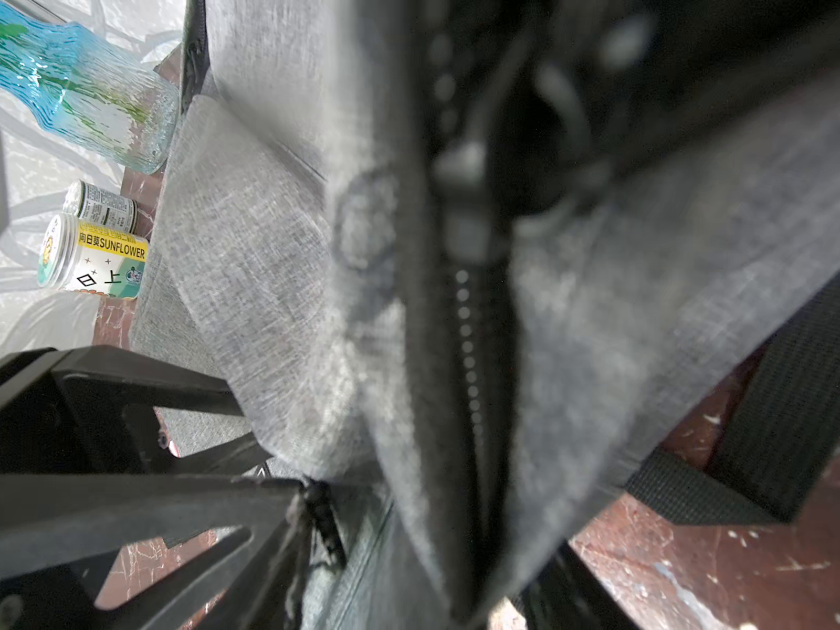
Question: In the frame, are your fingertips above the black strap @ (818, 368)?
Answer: No

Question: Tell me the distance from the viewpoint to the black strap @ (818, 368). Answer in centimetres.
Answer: 11.6 centimeters

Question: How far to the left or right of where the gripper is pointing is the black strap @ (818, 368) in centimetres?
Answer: Right 13.3 centimeters

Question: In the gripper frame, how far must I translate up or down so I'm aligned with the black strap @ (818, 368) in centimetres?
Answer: Up 2.2 centimeters

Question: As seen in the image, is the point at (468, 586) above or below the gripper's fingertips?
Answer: Below

